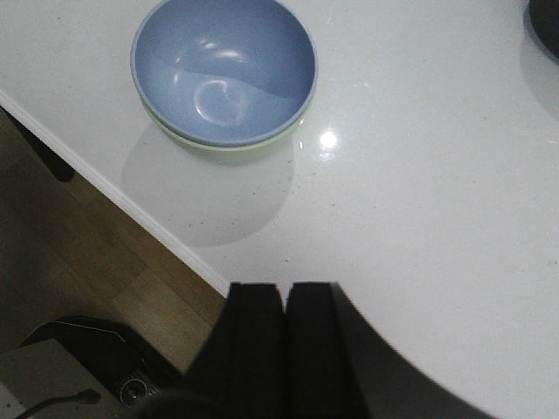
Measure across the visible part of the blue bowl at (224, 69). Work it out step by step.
Physical size ≈ 13.2 cm
Opposite edges: (132, 73), (315, 73)
Apparent size = 315 - 132 = 183 px
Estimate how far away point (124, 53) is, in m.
0.404
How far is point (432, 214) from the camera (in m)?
0.355
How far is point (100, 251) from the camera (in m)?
1.073
